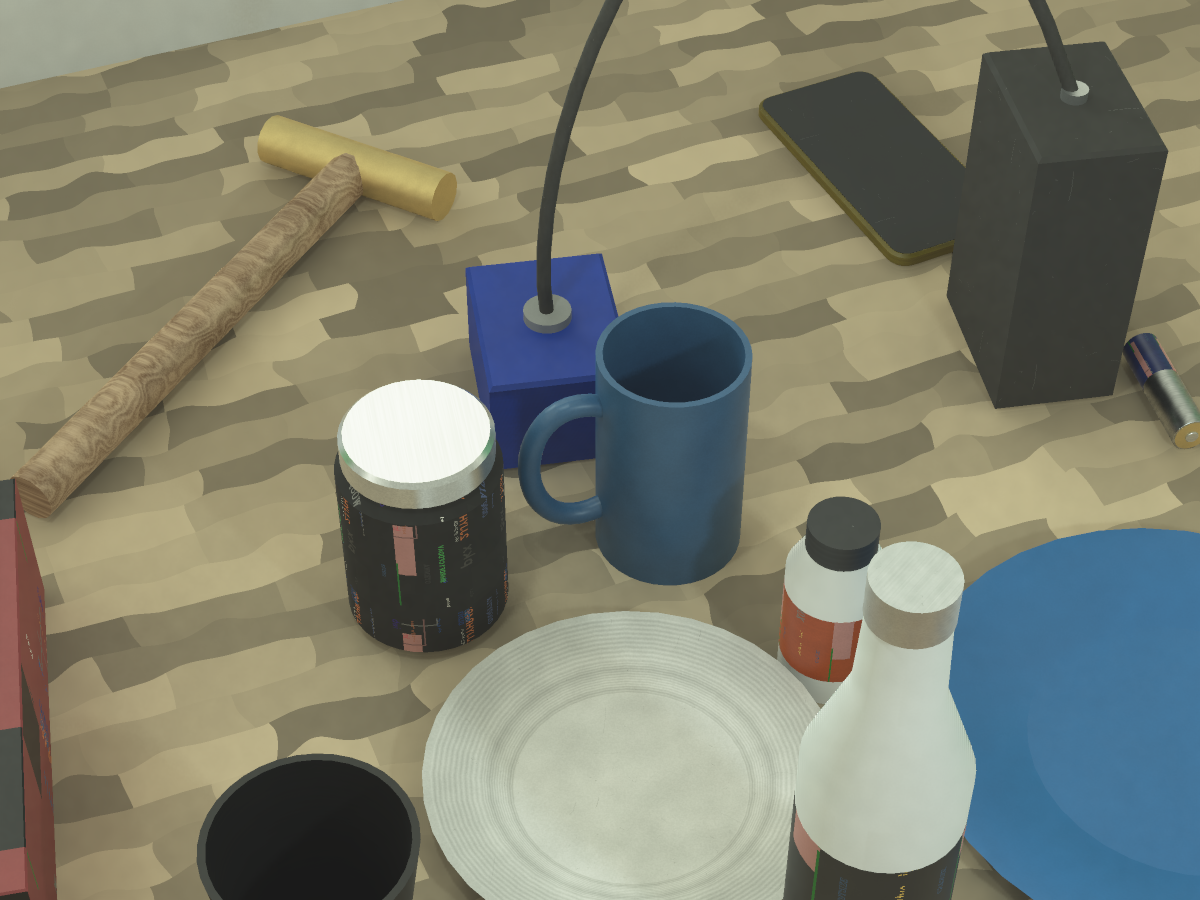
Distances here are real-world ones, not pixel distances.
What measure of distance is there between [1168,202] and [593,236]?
312 millimetres

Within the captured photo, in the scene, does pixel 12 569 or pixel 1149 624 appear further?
pixel 1149 624

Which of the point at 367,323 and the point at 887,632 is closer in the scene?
the point at 887,632

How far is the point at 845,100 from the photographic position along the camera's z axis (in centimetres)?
123.8

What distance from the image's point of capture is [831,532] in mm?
888

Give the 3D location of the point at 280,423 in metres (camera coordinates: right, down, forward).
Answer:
(-0.155, -0.013, 1.062)

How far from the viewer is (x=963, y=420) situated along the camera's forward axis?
106.4 centimetres

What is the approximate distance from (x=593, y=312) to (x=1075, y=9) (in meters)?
0.45

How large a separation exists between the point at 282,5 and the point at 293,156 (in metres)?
0.15

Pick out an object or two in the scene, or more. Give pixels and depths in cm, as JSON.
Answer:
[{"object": "plate", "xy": [619, 764], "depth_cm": 91.1}, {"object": "hammer", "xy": [233, 292], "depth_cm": 109.5}]

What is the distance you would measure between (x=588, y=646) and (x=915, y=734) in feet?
0.85

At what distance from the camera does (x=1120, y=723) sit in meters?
0.93

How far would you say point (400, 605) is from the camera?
931 millimetres

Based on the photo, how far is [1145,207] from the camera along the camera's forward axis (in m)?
0.99

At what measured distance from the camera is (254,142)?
1222mm

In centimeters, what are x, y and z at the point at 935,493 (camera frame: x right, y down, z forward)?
(15.7, 2.0, 102.9)

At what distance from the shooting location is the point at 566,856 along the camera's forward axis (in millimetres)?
878
